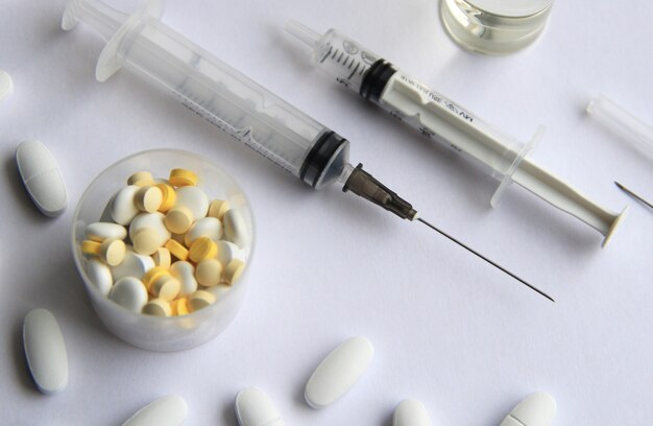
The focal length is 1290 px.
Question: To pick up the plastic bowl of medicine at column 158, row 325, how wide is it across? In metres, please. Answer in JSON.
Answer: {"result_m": 0.043}

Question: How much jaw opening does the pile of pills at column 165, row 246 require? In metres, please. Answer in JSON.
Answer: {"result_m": 0.036}

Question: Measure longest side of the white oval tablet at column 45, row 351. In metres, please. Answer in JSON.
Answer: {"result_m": 0.018}

